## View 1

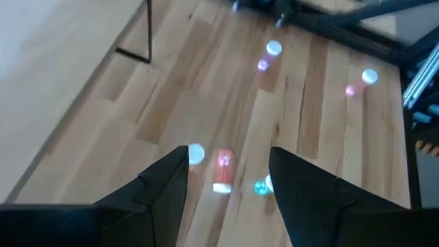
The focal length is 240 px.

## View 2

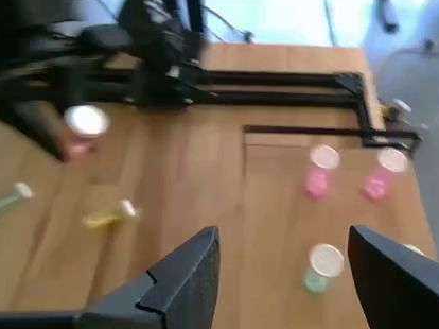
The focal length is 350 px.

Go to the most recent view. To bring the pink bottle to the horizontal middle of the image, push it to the left.
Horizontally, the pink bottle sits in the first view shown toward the right.
